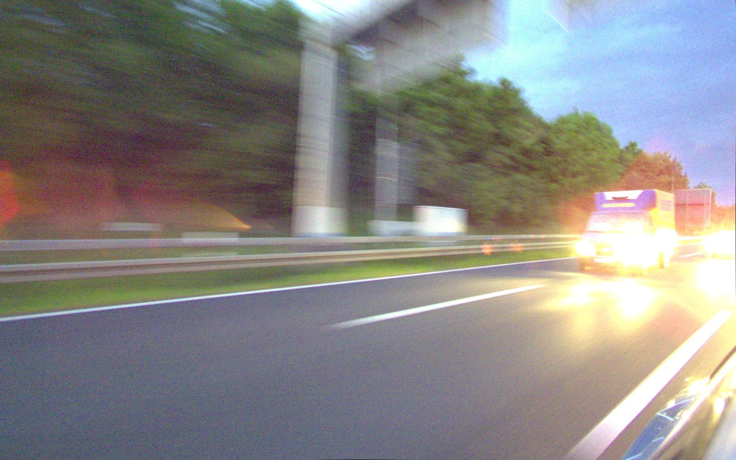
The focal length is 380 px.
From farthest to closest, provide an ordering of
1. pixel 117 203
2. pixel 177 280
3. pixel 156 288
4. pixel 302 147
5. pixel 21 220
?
pixel 302 147
pixel 117 203
pixel 21 220
pixel 177 280
pixel 156 288

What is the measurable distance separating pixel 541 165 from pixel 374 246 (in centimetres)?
2480

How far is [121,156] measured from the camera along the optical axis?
12.9 metres

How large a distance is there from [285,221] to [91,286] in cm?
781

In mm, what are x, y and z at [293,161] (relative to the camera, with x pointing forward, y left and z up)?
(15320, 2824, 2486)

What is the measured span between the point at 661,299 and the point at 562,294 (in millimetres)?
1934

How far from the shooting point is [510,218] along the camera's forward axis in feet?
90.9

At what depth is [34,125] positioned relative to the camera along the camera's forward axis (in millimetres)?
9978

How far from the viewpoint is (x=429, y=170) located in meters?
22.7

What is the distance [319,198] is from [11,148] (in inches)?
326

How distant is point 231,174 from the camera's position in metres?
14.2

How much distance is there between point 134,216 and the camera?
41.9ft

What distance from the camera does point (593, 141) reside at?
3205 centimetres

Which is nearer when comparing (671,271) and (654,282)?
(654,282)

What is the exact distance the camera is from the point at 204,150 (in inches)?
532

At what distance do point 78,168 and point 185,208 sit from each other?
384 centimetres

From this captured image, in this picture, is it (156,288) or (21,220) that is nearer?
(156,288)

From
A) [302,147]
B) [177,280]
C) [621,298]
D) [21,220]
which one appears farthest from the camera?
[302,147]

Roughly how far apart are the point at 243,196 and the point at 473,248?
9.58 m

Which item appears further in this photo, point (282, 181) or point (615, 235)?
point (282, 181)

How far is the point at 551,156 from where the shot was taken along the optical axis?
3391cm

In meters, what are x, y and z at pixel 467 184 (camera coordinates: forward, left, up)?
(25.25, -6.93, 2.59)

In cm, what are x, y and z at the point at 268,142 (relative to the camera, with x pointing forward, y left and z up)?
(1445, 358, 303)
